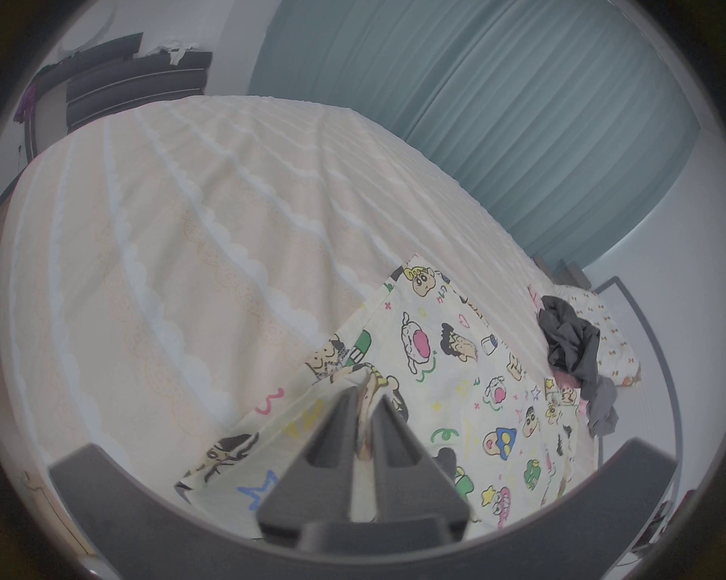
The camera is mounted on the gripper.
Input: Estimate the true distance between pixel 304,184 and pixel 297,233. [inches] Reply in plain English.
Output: From pixel 304,184 to pixel 297,233 it is 4 inches.
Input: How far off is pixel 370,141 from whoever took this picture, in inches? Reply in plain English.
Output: Pixel 370,141 is at a depth of 20 inches.
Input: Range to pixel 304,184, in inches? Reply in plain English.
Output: Looking through the camera, pixel 304,184 is about 9 inches away.
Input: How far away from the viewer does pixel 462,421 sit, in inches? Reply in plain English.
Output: The z-distance from the camera to pixel 462,421 is 6 inches.
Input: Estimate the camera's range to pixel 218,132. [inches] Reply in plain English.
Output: Pixel 218,132 sits 9 inches from the camera.
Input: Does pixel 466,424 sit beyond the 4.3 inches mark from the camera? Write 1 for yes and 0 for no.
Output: 1
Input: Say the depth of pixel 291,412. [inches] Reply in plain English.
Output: Looking through the camera, pixel 291,412 is about 4 inches away.
